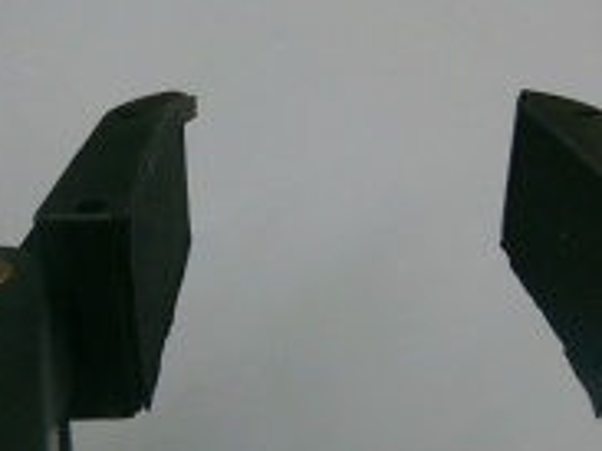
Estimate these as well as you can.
[request] How far away from the viewer does the point at (83, 176) sit, in centimetres? No need to be exact.
[reply] 9 cm
[request] Say whether the point at (340, 195) sits closer to the lens than the point at (580, 327) does. Write 1 for yes and 0 for no.
[reply] 0
[request] What is the range offset of the point at (254, 11) behind the point at (366, 291), in centimetres? No need to be exact.
[reply] 8 cm
[request] Who's closer to the camera, the point at (123, 232) or the point at (195, 162)?
[reply] The point at (123, 232)
[request] need distance the point at (83, 176) to the point at (195, 162)
Answer in centimetres. No need to be exact.
[reply] 15 cm
